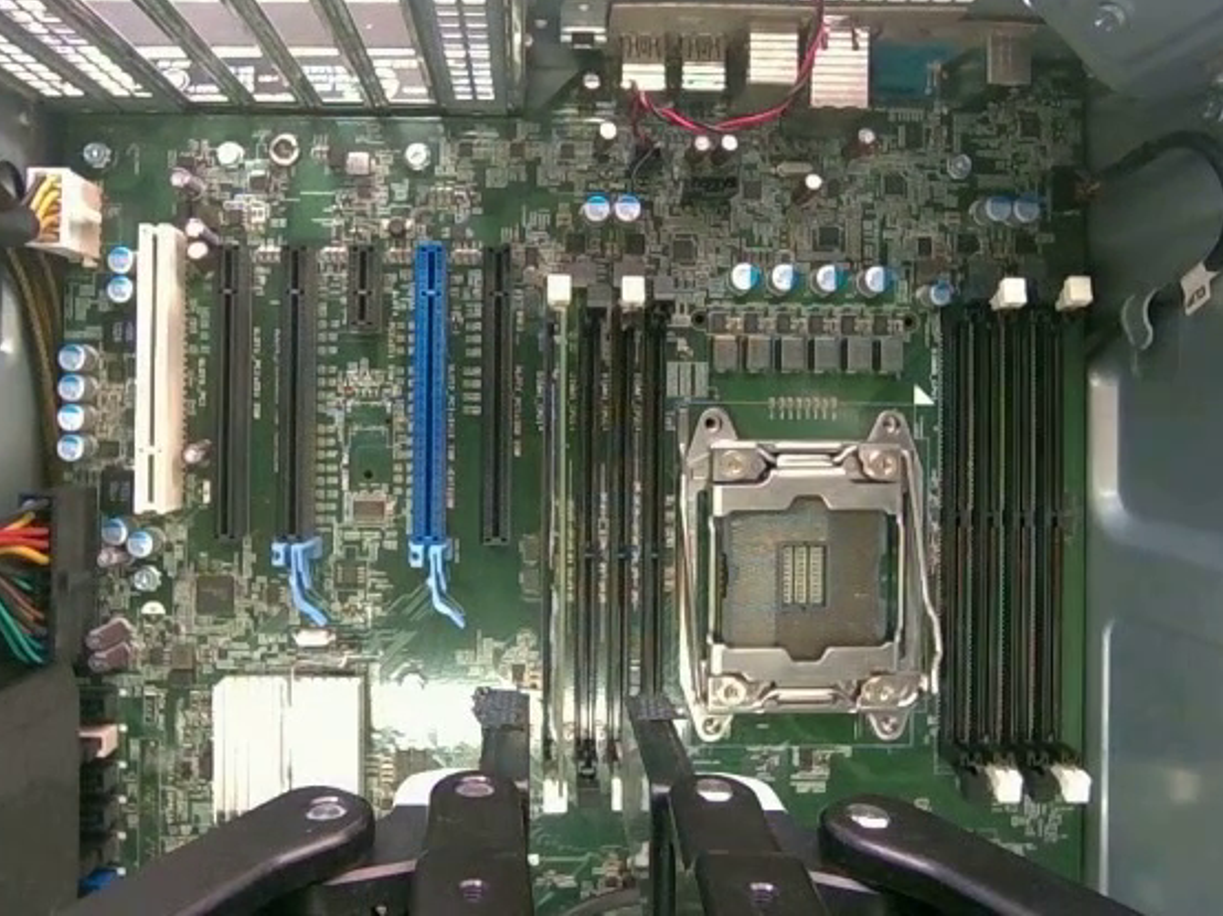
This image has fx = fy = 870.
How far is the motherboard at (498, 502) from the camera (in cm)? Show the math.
Physical span ≈ 30.3 cm
Edge pixels: (105, 525), (1081, 469)
Apparent span = √((1081 - 105)² + (525 - 469)²) = 978 px
Distance from the camera = focal length × physical span / apparent span = 870 × 30.3 / 978 = 27.0 cm
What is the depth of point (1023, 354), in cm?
27.0
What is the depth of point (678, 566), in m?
0.270
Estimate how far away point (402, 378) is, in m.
0.271
